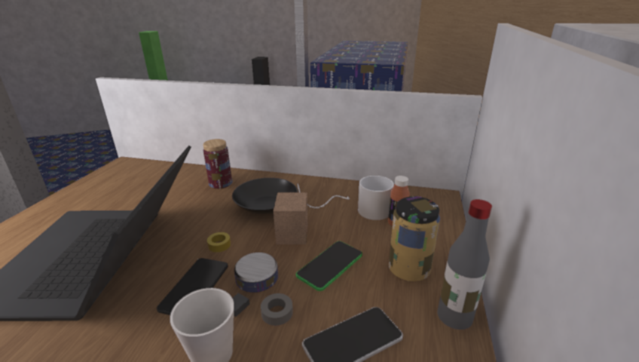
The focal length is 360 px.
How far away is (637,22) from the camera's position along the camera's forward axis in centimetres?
210.3

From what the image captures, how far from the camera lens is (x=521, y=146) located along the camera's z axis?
1.933 ft

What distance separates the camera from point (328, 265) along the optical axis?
0.742 meters

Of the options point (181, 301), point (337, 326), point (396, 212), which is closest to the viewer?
point (181, 301)

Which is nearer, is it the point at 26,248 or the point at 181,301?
the point at 181,301

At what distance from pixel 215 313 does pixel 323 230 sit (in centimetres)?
35.2

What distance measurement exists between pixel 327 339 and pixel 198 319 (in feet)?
0.690

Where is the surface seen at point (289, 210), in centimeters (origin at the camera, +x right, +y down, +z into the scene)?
(-6.5, 6.3, 78.0)

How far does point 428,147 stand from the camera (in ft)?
3.275

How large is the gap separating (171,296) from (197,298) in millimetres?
141

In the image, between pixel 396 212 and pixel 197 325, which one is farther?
pixel 396 212

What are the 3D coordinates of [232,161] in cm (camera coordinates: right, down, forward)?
(-28.5, -6.5, 117.3)

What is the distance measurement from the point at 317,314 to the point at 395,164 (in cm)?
54.5

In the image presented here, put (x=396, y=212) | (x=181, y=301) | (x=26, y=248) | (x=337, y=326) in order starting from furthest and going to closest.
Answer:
1. (x=26, y=248)
2. (x=396, y=212)
3. (x=337, y=326)
4. (x=181, y=301)

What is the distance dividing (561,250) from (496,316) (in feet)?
0.881

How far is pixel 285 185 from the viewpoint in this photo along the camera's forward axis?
39.88 inches

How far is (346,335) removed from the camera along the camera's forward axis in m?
0.590

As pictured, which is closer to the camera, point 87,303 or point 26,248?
point 87,303

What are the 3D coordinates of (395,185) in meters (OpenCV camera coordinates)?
(0.179, 0.012, 0.843)

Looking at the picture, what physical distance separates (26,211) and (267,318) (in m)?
0.786

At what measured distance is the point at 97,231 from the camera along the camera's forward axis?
85.0 centimetres

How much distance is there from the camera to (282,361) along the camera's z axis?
0.559 metres

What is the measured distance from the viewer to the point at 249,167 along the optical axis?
3.831ft
